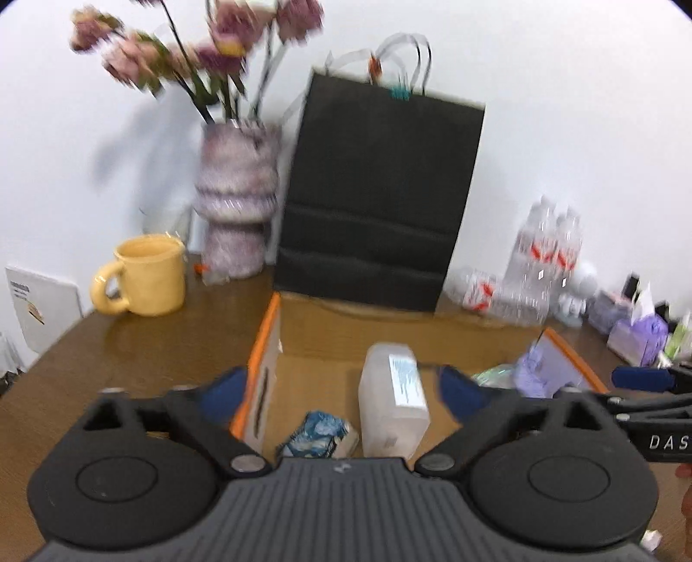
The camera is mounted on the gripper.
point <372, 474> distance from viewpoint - 2 in
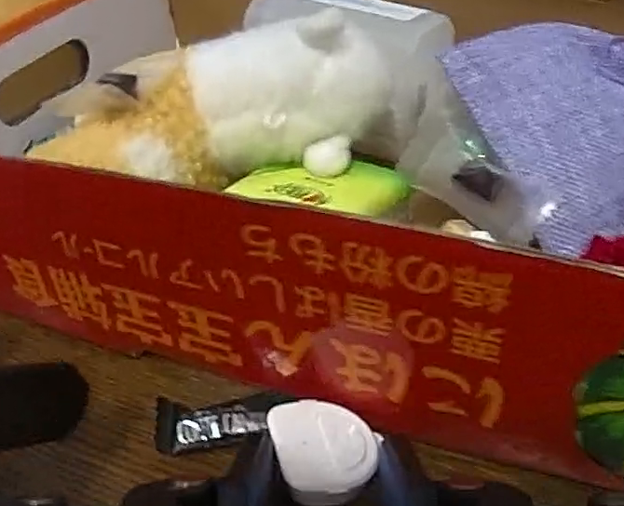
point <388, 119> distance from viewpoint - 10 in
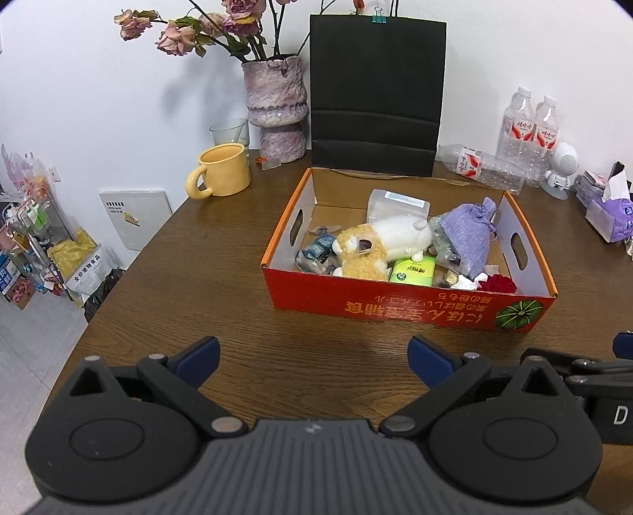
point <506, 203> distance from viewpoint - 15 in
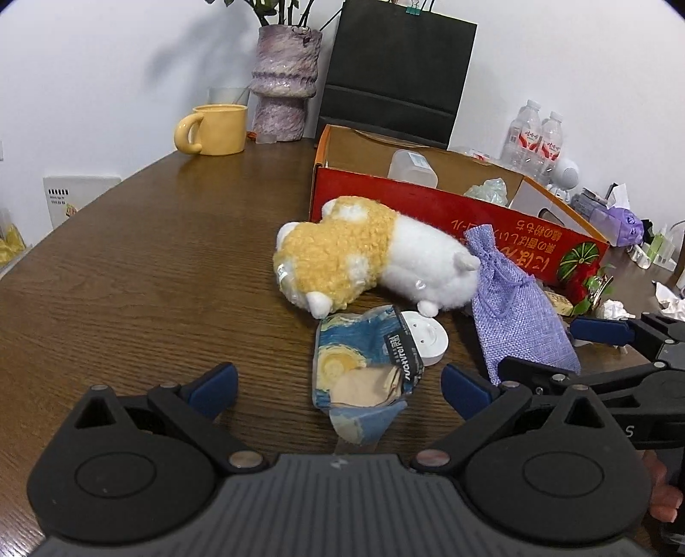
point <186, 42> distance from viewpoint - 21 in
